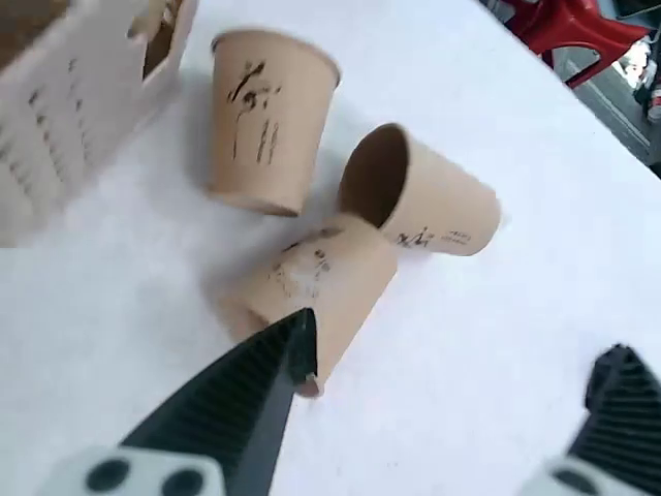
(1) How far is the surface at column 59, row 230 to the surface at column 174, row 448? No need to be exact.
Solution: 21 cm
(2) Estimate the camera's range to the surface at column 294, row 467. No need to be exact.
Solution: 29 cm
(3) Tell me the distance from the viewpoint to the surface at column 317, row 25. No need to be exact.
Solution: 35 cm
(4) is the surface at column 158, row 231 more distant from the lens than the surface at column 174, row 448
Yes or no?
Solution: Yes
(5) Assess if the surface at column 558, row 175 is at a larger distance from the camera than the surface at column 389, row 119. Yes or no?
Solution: Yes
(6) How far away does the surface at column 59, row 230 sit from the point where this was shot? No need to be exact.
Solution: 25 cm
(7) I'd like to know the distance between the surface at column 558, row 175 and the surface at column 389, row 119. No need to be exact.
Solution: 19 cm
